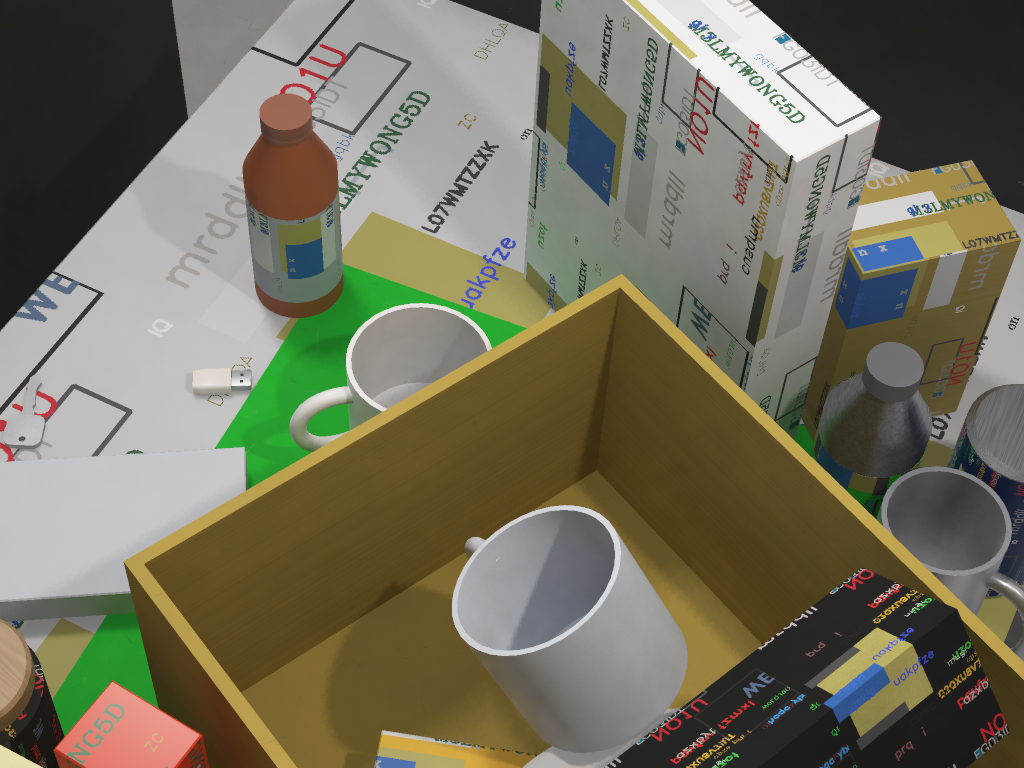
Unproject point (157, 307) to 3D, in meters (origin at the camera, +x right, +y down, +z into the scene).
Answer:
(-0.223, -0.048, 1.176)

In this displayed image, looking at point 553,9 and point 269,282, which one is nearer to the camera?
point 553,9

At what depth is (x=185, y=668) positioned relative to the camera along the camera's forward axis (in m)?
0.86

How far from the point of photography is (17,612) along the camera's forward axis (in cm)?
102.6

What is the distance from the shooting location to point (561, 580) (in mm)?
961

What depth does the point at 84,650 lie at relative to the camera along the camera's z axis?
3.362 feet

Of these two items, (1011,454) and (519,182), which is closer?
(1011,454)

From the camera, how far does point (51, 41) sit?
139.3 cm

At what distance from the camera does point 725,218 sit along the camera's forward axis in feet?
3.14

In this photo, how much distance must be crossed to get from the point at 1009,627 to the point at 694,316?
253 mm

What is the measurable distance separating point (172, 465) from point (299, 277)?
147 mm

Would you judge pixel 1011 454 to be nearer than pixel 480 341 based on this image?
Yes

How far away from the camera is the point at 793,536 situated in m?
0.95

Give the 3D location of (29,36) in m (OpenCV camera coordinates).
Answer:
(-0.353, -0.254, 1.364)

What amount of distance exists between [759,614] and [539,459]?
14.9 centimetres

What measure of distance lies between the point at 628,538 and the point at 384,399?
17.4 centimetres

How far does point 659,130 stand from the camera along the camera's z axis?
0.97 m
